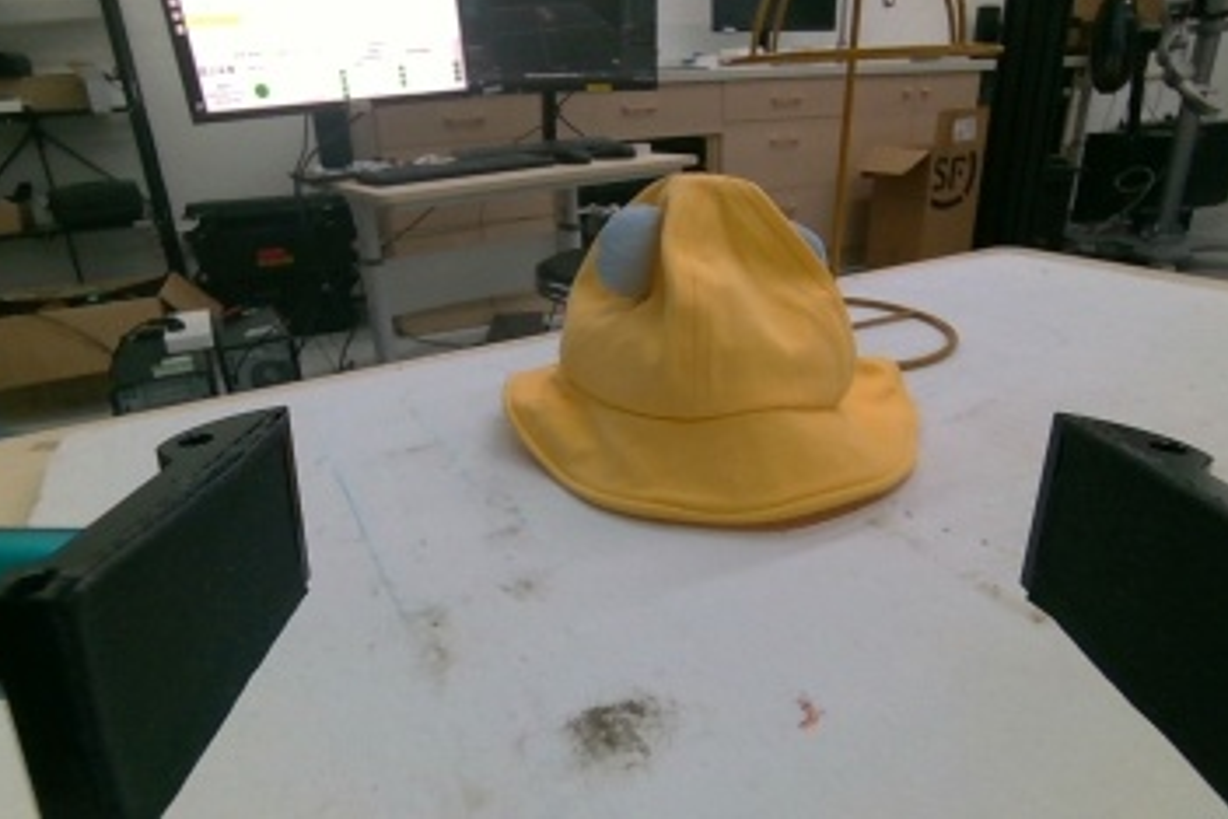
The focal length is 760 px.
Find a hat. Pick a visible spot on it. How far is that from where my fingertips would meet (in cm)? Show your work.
Where the fingertips would meet: pixel (653, 448), depth ≈ 11.4 cm
Hat: pixel (711, 362), depth ≈ 30.5 cm
Ahead = object depth − fingertip depth = 30.5 − 11.4 = 19.1 cm
Right of the fingertips ≈ 4.0 cm
Down from the fingertips ≈ -2.2 cm
Distance = √(ahead² + right² + down²) = √(19.1² + 4.0² + (-2.2)²) = 19.6 cm
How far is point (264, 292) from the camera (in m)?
2.695
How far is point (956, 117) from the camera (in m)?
2.825
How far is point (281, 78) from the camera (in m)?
1.568
